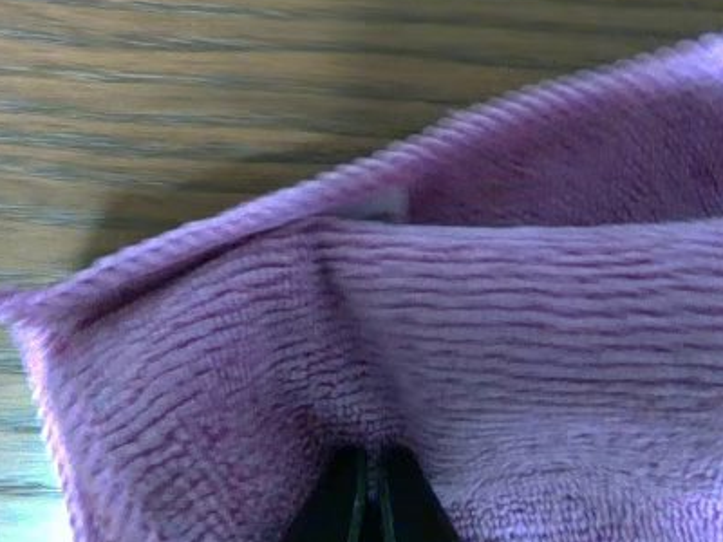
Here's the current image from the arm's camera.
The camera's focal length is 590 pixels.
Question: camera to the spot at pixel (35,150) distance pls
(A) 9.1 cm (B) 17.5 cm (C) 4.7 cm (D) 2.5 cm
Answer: A

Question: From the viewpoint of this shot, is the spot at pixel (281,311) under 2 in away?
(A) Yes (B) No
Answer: B

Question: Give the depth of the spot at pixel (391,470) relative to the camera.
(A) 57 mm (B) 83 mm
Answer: B

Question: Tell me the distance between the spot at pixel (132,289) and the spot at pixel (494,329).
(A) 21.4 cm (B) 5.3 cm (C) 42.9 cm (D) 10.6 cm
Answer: B

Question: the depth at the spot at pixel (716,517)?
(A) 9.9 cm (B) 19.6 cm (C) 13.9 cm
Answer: A

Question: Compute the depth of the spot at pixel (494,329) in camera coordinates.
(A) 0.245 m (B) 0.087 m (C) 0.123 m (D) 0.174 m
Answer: B

